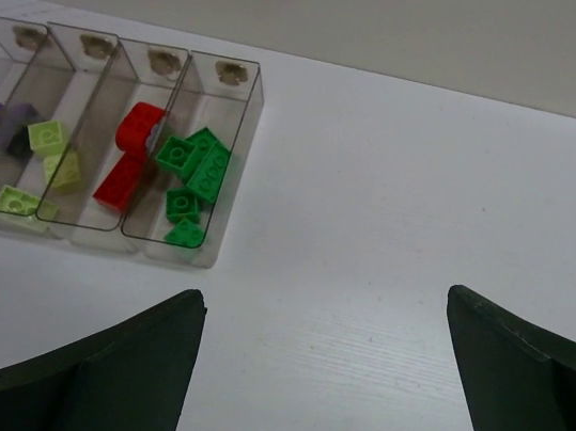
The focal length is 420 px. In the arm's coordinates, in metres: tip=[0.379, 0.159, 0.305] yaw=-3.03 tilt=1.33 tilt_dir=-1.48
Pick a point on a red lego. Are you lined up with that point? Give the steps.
Red lego: at (135, 129)
Going straight down, the gripper lands at: (315, 392)
Gap right in the image ~ -0.197 m
Gap up in the image ~ 0.257 m
Image right, in the arm's axes = (cos(yaw), sin(yaw)) = (cos(-3.03), sin(-3.03)) = (-0.994, -0.111)
Image up, in the arm's axes = (-sin(yaw), cos(yaw)) = (0.111, -0.994)
Move = gap right * image right + gap up * image up = -0.197 * (-0.994, -0.111) + 0.257 * (0.111, -0.994) = (0.224, -0.234) m
Goal = tip + move = (0.379, 0.159) + (0.224, -0.234) = (0.603, -0.075) m
Length of the move = sqrt(0.224**2 + (-0.234)**2) = 0.324 m
Lined up (within 0.02 m)? 0.324 >= 0.02, so no
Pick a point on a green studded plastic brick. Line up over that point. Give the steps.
Green studded plastic brick: at (182, 202)
Going straight down, the gripper lands at: (315, 392)
Gap right in the image ~ -0.144 m
Gap up in the image ~ 0.187 m
Image right, in the arm's axes = (cos(yaw), sin(yaw)) = (cos(-3.03), sin(-3.03)) = (-0.994, -0.111)
Image up, in the arm's axes = (-sin(yaw), cos(yaw)) = (0.111, -0.994)
Move = gap right * image right + gap up * image up = -0.144 * (-0.994, -0.111) + 0.187 * (0.111, -0.994) = (0.164, -0.170) m
Goal = tip + move = (0.379, 0.159) + (0.164, -0.170) = (0.543, -0.011) m
Length of the move = sqrt(0.164**2 + (-0.170)**2) = 0.236 m
Lined up before the move (within 0.02 m)? 0.236 >= 0.02, so no
